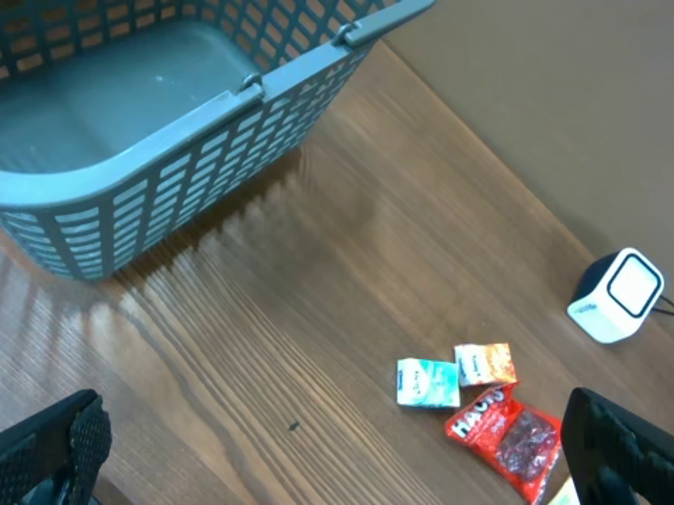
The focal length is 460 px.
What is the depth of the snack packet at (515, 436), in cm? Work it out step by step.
True size ≈ 12.2 cm
Edge pixels: (474, 403), (552, 467)
Size in the image = √((552 − 474)² + (467 − 403)²) = 101 px
Depth = focal length × true size ÷ size in the image = 460 × 12.2 ÷ 101 = 55.6 cm
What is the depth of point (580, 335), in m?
0.69
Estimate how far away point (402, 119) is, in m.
0.73
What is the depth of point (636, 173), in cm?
67.3
